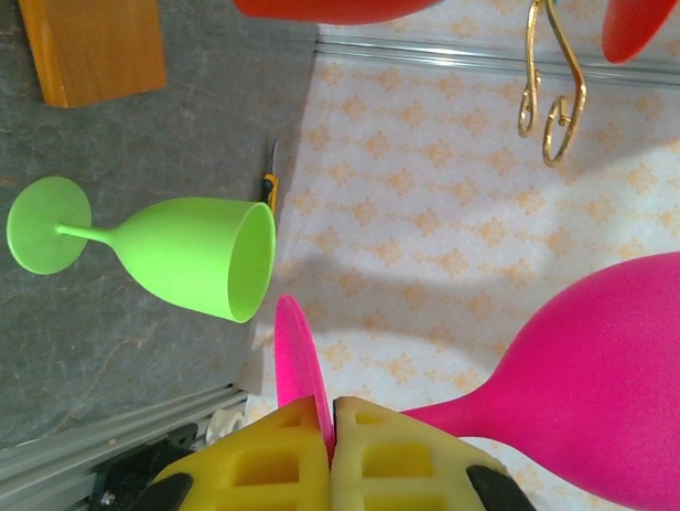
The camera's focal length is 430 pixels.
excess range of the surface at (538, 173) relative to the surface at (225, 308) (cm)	56
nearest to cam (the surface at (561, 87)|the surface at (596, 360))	surface at (596, 360)
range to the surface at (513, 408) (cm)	12
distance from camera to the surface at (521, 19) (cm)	76
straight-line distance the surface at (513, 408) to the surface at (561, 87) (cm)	90
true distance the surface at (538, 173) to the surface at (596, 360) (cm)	80
